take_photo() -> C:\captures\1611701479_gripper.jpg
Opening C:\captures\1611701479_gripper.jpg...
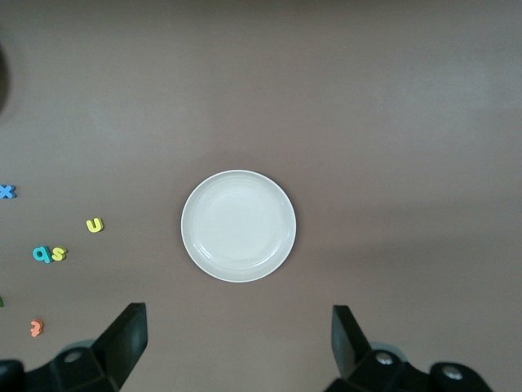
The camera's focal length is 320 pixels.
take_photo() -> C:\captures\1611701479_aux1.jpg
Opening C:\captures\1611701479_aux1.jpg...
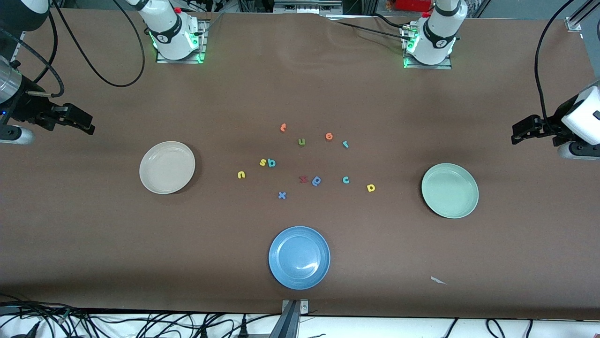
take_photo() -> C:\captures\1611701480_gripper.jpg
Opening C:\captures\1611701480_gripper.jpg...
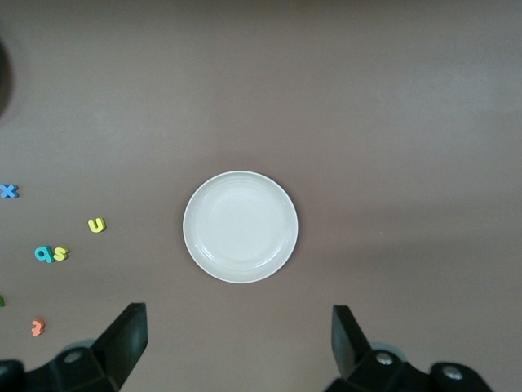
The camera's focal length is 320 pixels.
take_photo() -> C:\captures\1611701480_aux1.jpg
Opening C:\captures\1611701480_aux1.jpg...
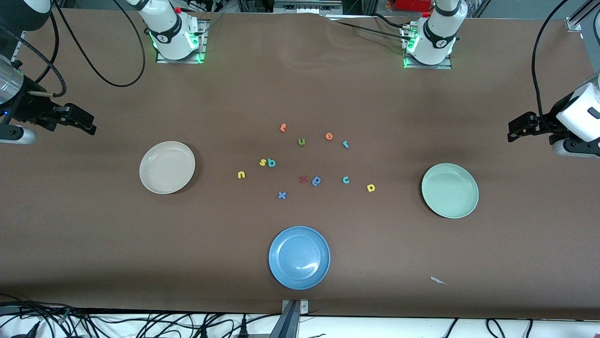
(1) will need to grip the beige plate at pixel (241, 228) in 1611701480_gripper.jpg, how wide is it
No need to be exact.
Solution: 8 in
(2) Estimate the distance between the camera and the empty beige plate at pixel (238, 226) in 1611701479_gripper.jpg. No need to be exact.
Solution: 22 in
